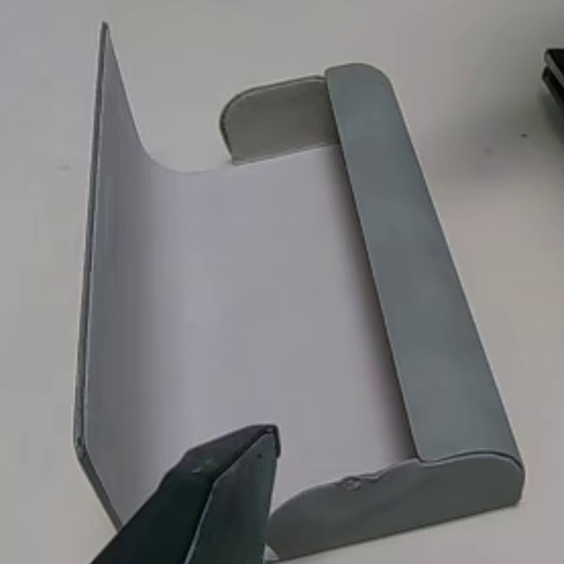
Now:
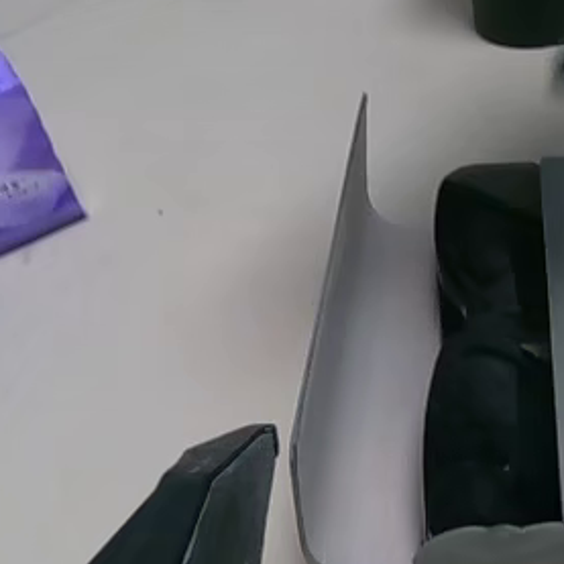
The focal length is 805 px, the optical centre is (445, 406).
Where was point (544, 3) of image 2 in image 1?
out of view
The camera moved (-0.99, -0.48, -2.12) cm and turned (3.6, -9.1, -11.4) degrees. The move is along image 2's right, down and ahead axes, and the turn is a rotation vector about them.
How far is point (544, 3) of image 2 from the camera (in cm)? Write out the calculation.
In image 1: out of view, so can't triangulate
Depth by eye ≈ 37.4 cm
